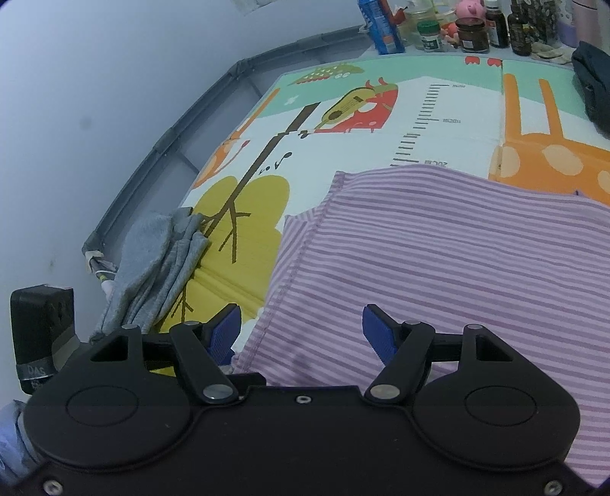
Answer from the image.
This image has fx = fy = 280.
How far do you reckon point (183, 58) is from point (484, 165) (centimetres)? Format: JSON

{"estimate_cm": 168.7}

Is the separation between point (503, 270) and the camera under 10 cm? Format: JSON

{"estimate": false}

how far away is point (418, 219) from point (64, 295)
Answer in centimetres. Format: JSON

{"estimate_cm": 33.6}

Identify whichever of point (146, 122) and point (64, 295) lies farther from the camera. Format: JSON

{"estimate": "point (146, 122)"}

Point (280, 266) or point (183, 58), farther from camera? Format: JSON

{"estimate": "point (183, 58)"}

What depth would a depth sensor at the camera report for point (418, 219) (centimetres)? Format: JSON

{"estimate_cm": 24.8}

